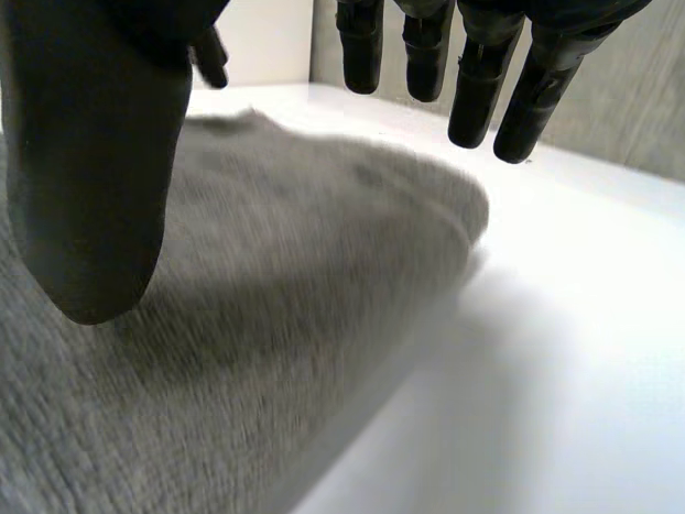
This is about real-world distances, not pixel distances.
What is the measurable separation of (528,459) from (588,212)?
30.9cm

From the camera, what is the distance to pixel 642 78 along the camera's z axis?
0.49 meters

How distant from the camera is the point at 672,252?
13.58 inches

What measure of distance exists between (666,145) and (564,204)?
19.6 centimetres

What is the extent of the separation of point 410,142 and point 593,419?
41.9cm

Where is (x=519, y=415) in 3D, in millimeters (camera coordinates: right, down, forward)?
(74, 66, 182)

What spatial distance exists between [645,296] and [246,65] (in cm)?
68.4

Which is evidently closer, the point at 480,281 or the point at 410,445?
the point at 410,445

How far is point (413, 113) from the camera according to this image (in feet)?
2.23

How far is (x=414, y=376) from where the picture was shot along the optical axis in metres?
0.19

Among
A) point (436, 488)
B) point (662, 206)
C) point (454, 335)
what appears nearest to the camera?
point (436, 488)

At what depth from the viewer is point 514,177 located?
0.47 m

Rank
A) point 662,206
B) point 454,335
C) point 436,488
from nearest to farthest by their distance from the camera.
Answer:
point 436,488 < point 454,335 < point 662,206

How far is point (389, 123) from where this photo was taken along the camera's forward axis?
2.017 feet

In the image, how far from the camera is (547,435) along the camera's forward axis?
6.89 inches

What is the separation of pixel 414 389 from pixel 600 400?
87 millimetres

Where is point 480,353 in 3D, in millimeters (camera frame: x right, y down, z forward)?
(67, 47, 211)

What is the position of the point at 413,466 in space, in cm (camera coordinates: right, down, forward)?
(2.6, 7.6, 15.7)

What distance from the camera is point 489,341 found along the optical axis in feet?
0.72

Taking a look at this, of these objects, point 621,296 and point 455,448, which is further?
point 621,296

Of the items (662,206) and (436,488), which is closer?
(436,488)

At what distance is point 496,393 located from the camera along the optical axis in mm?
190

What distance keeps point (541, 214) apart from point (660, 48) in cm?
27.1
